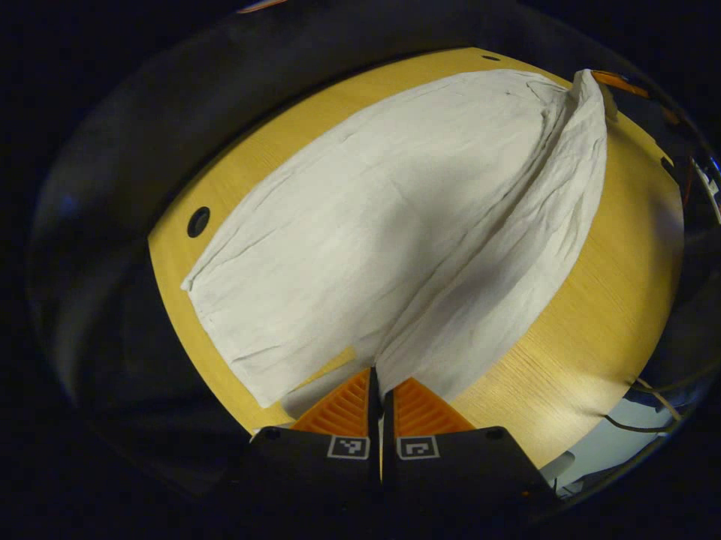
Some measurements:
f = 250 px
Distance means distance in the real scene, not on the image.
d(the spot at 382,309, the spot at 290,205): 16 cm
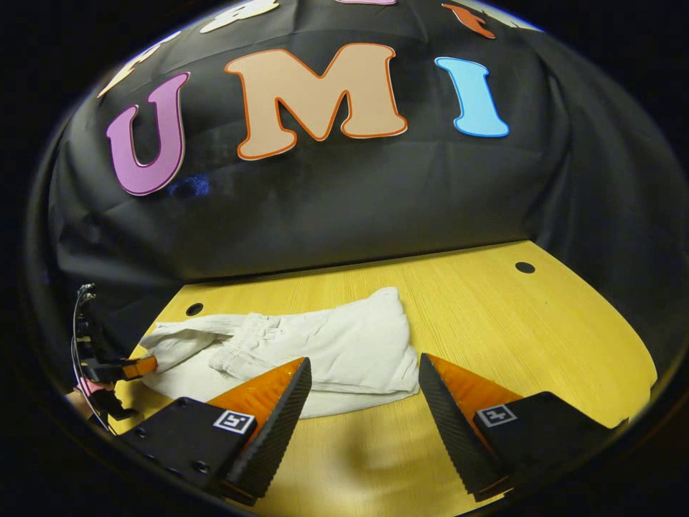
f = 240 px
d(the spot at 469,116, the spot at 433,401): 61 cm
